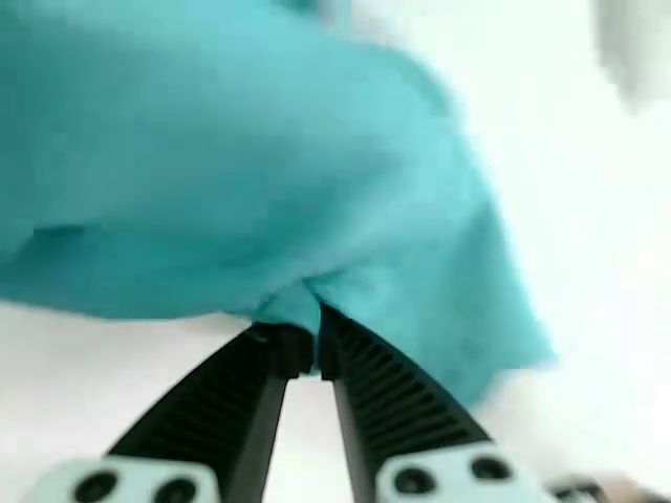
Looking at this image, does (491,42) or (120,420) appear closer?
(491,42)

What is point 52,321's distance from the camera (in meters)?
0.141

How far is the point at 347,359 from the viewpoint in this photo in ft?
0.348

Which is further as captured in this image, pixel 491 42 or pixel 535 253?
pixel 535 253

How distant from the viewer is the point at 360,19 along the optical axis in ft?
0.351

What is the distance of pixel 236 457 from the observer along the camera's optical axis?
81 mm

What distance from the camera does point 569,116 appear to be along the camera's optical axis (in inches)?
4.79

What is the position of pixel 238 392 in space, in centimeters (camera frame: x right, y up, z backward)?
(-2.0, -2.9, -9.6)

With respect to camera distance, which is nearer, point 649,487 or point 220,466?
point 220,466

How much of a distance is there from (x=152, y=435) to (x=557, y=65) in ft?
0.392

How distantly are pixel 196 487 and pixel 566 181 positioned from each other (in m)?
0.117

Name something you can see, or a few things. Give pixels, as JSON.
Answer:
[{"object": "bunched teal shirt", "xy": [232, 156]}]

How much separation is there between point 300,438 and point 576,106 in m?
0.144

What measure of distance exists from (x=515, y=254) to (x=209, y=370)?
0.093 metres

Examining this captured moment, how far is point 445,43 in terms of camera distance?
0.110 meters

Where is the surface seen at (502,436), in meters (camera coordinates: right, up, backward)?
(0.067, -0.074, -0.189)

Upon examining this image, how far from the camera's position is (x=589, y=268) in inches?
5.83

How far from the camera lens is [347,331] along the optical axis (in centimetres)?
11.7
